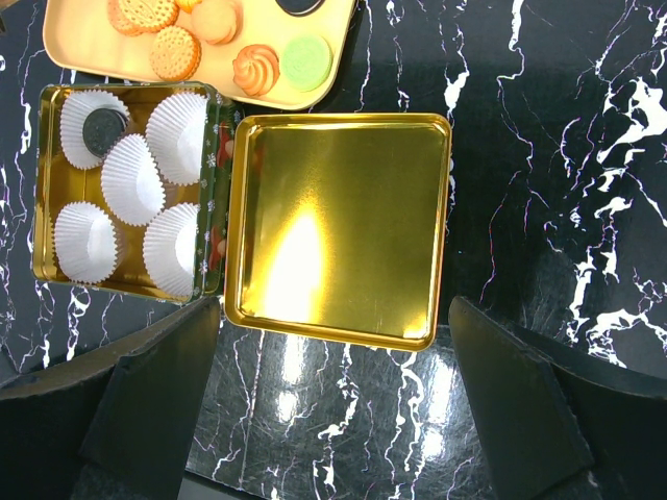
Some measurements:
Hey, how wide's the yellow tray near (339, 195)? [millimetres] Use a full sentence. The physical width of the yellow tray near (339, 195) comes out to 171 mm.
Measure the smooth green cookie near (306, 59) to the black cookie near (105, 125), straight line. [millimetres] Use a full sentence. In the real scene, the smooth green cookie near (306, 59) and the black cookie near (105, 125) are separated by 187 mm, point to point.
Before I do anything, I need to know how wide the smooth green cookie near (306, 59) is. [millimetres] Use a full sentence. Measured across, the smooth green cookie near (306, 59) comes to 41 mm.
What's the minimum gripper opening that fits around the orange-pink swirl cookie near (255, 63)? [millimetres] Use a full sentence. The width of the orange-pink swirl cookie near (255, 63) is 38 mm.
I'm wondering how far the yellow tray near (339, 195) is from the orange-pink swirl cookie near (255, 63). [millimetres] Reply in plain English. Straight-line distance, the orange-pink swirl cookie near (255, 63) to the yellow tray near (339, 195): 127 mm.
